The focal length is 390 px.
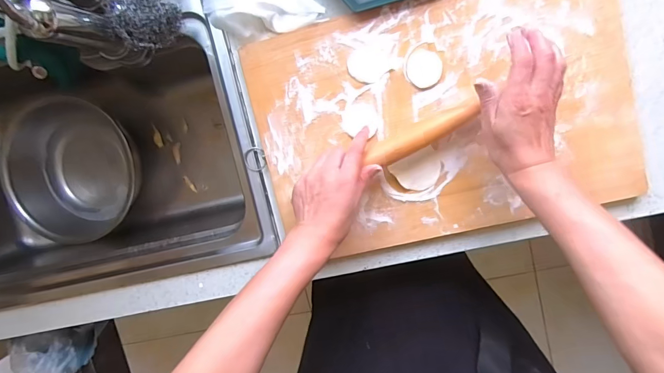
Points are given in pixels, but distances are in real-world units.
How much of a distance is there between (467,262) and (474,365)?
54.7cm

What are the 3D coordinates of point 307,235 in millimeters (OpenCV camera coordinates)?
(-28, 57, 443)

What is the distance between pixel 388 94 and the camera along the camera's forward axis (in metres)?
0.51

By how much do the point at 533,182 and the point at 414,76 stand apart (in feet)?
0.64

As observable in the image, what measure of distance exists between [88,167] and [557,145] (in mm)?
824

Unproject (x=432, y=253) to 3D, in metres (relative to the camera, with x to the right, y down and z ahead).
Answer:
(0.140, 0.094, 0.549)

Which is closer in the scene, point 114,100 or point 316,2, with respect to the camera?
point 316,2

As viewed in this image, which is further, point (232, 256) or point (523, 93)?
point (232, 256)

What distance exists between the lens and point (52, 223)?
76.5cm

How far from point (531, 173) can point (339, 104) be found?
0.24m

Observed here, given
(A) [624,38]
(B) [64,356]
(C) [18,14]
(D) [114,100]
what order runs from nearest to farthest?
(C) [18,14], (A) [624,38], (B) [64,356], (D) [114,100]

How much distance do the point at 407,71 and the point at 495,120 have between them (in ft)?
0.46

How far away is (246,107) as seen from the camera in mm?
547

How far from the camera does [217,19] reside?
508mm

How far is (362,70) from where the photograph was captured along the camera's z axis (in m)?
0.51

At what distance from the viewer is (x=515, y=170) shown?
1.373 ft

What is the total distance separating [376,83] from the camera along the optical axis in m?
0.51

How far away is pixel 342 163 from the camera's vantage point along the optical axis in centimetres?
45.7

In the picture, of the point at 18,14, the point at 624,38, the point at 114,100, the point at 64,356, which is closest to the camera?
the point at 18,14

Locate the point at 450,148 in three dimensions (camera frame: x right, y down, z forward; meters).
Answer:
(0.153, -0.050, 0.512)

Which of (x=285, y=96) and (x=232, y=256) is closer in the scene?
(x=285, y=96)

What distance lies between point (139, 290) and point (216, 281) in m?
0.13

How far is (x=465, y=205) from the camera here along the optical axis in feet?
1.71
